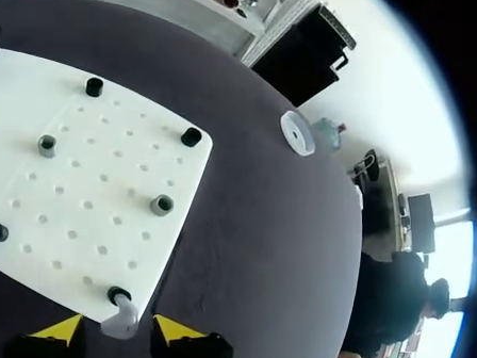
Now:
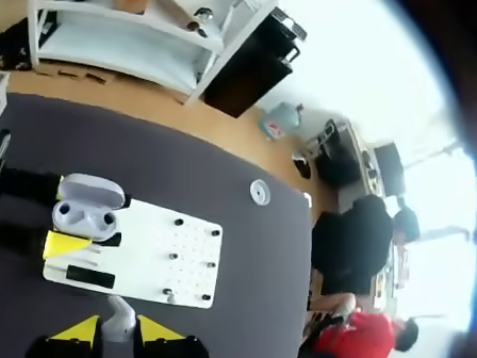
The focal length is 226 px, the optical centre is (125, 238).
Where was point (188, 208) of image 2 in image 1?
[136, 84]
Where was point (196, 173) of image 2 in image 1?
[172, 52]
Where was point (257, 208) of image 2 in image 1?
[293, 157]
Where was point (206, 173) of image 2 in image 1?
[193, 59]
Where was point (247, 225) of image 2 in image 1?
[271, 168]
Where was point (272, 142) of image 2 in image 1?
hidden
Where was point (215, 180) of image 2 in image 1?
[211, 74]
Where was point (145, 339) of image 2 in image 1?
on the gripper
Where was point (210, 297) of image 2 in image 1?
[130, 298]
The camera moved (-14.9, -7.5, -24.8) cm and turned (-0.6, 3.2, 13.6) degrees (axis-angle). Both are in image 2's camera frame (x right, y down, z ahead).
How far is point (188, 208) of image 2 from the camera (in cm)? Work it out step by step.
In image 1: (136, 84)
Lens distortion: too large to triangulate
Depth by eye ≈ 40.5 cm
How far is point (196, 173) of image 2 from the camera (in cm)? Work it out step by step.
In image 1: (172, 52)
Lens distortion: too large to triangulate
Depth by eye ≈ 42.2 cm
